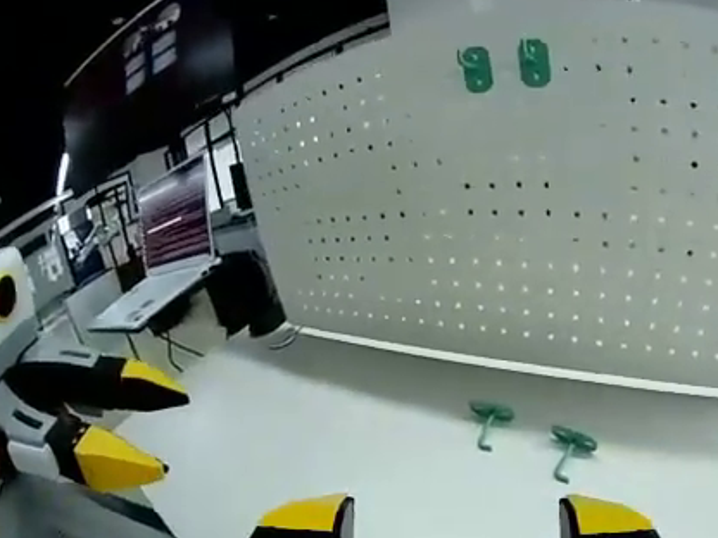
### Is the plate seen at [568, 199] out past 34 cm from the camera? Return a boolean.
False

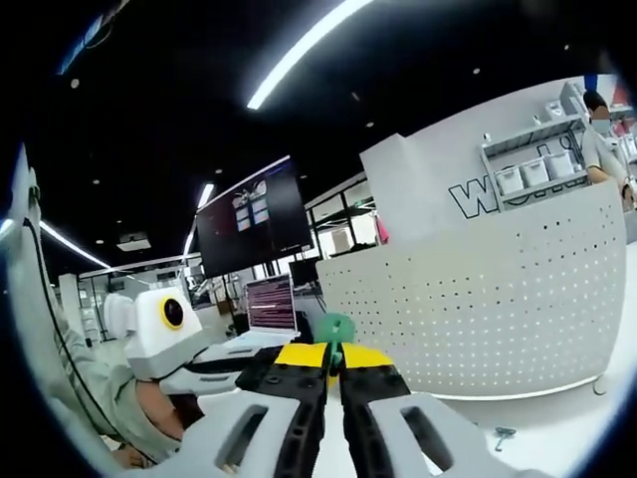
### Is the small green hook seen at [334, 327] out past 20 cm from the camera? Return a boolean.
False

